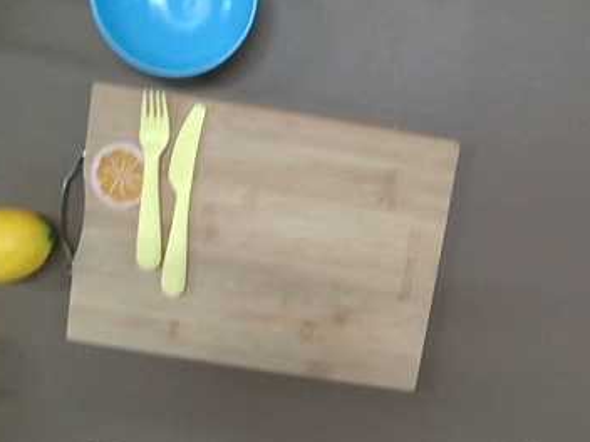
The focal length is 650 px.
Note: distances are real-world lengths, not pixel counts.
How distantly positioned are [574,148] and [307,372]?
32.4 cm

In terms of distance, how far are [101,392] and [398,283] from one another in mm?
304

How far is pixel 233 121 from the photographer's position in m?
0.581

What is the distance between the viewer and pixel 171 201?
1.946 feet

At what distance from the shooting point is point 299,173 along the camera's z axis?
0.583m

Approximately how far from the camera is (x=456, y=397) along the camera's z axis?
0.619 m

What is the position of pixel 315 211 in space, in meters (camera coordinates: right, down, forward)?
(0.020, -0.008, 0.587)

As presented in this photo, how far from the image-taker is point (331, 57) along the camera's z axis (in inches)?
22.87

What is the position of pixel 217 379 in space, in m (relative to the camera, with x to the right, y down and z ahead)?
(-0.073, 0.152, 0.633)

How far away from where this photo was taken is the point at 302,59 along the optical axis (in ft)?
1.913

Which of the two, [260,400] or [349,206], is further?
[260,400]

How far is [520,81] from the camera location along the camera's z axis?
57.1cm

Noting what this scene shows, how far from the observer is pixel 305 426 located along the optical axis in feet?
2.081

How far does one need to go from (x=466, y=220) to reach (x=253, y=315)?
0.709 feet

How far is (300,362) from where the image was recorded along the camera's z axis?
60.9 centimetres

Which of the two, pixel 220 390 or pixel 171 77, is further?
pixel 220 390

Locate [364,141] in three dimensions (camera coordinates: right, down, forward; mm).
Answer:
(62, -71, 575)

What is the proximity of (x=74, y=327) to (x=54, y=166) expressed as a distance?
149mm

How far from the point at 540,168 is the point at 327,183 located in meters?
0.198

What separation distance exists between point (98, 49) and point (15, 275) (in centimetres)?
21.2

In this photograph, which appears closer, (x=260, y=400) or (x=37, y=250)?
(x=37, y=250)
